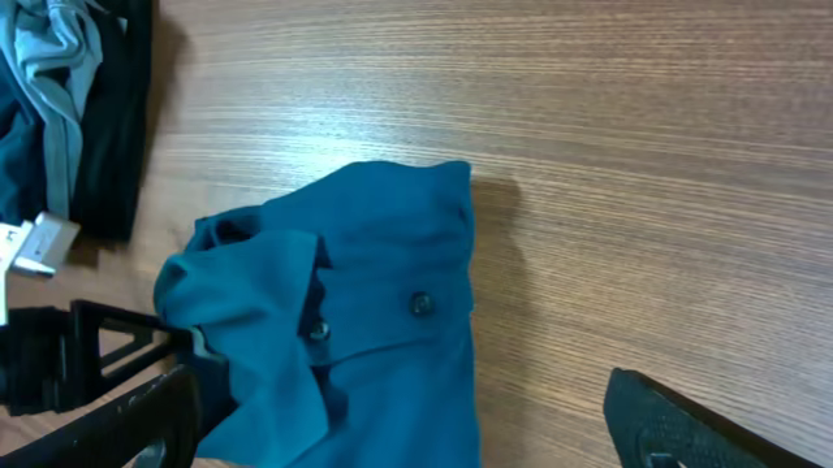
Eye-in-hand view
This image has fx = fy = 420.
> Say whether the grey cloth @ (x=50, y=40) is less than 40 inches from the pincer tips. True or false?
true
